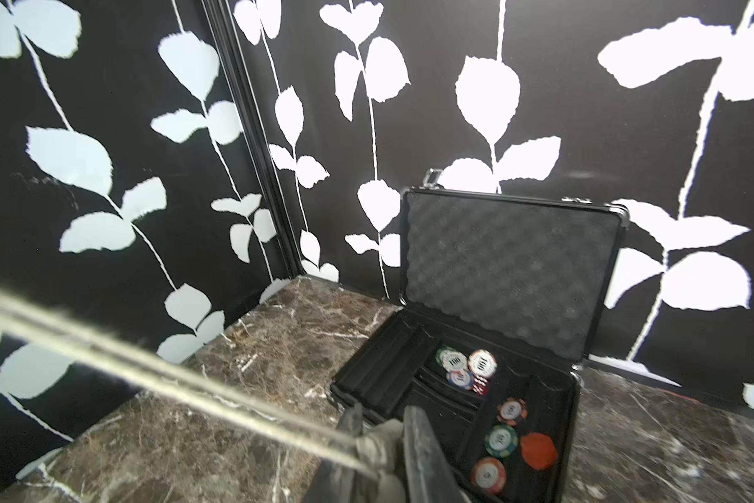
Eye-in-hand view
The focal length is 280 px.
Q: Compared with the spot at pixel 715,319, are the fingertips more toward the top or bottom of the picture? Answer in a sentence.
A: The fingertips are closer to the bottom edge than the spot at pixel 715,319.
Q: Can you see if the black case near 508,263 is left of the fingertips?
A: no
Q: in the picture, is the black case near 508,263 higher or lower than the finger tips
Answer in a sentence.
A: In the picture, the black case near 508,263 appears higher than the finger tips.
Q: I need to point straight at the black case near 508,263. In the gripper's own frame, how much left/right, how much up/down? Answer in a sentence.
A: The in-plane displacement from the gripper axis to the black case near 508,263 amounts to 18.0 centimetres right and 9.7 centimetres down.
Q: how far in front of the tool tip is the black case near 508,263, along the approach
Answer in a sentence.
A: The forward offset of the black case near 508,263 from the gripper's fingertips along the tool axis is 29.6 centimetres.
